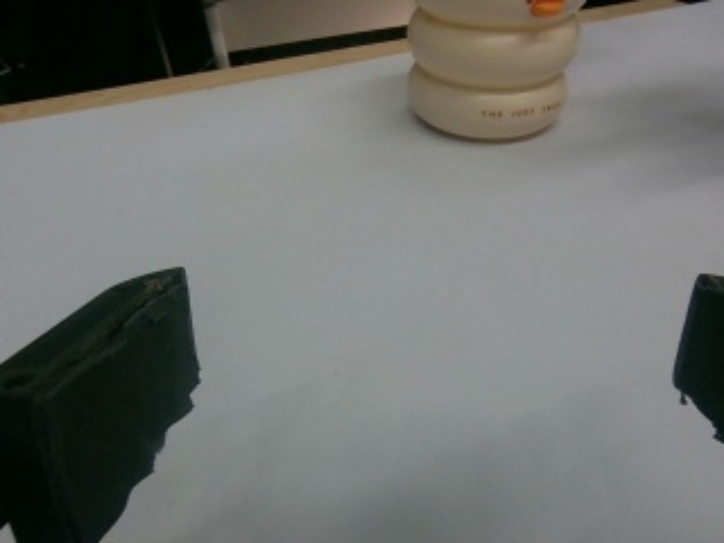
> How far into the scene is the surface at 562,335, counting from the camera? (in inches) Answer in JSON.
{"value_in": 7.3}
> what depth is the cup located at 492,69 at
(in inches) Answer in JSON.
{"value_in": 10.4}
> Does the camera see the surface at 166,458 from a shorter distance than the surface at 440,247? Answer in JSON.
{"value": true}
